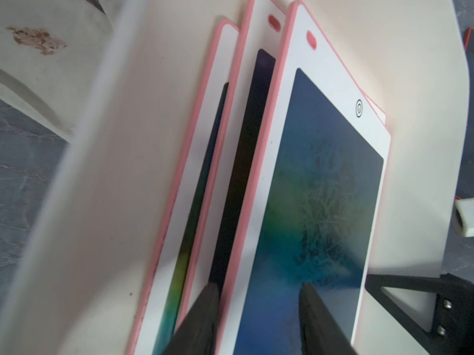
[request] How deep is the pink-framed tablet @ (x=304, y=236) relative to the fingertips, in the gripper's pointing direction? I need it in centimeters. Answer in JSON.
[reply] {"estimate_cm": 3.7}
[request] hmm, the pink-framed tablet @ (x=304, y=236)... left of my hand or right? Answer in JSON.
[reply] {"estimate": "right"}
